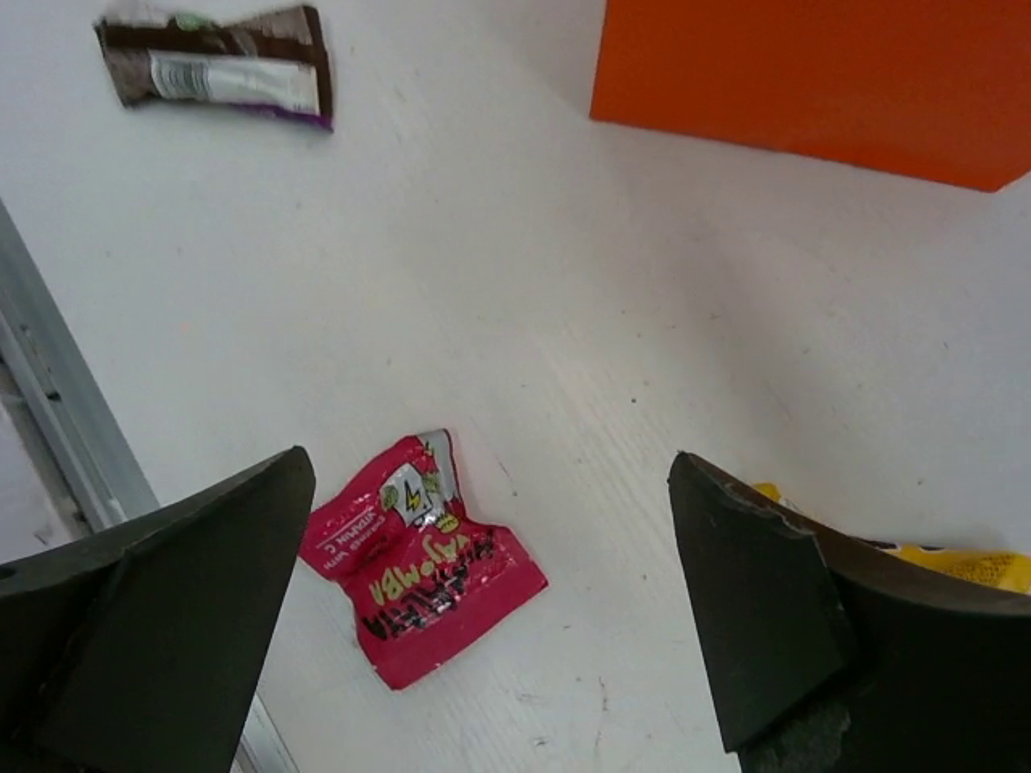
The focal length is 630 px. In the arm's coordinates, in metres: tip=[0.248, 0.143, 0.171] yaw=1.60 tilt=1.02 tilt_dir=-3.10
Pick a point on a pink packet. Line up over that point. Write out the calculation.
Pink packet: pixel (422, 561)
Where the gripper would land: (506, 475)
Gap right in the picture ≈ -0.038 m
Gap up in the picture ≈ -0.040 m
Picture right, in the arm's axes = (cos(yaw), sin(yaw)) = (cos(1.60), sin(1.60)) = (-0.029, 1.000)
Picture up, in the arm's axes = (-sin(yaw), cos(yaw)) = (-1.000, -0.029)
Move = gap right × picture right + gap up × picture up = -0.038 × (-0.029, 1.000) + (-0.040) × (-1.000, -0.029) = (0.041, -0.037) m
New position = tip + move = (0.248, 0.143) + (0.041, -0.037) = (0.289, 0.106) m
Length of the move = √(0.041² + (-0.037)²) = 0.055 m
Lined up already (within 0.02 m)? 0.055 ≥ 0.02, so no
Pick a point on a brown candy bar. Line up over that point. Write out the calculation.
Brown candy bar: pixel (218, 65)
Where the gripper would land: (506, 475)
Gap right in the picture ≈ -0.142 m
Gap up in the picture ≈ 0.195 m
Picture right, in the arm's axes = (cos(yaw), sin(yaw)) = (cos(1.60), sin(1.60)) = (-0.029, 1.000)
Picture up, in the arm's axes = (-sin(yaw), cos(yaw)) = (-1.000, -0.029)
Move = gap right × picture right + gap up × picture up = -0.142 × (-0.029, 1.000) + 0.195 × (-1.000, -0.029) = (-0.191, -0.148) m
New position = tip + move = (0.248, 0.143) + (-0.191, -0.148) = (0.057, -0.005) m
Length of the move = √((-0.191)² + (-0.148)²) = 0.242 m
Lined up already (within 0.02 m)? 0.242 ≥ 0.02, so no
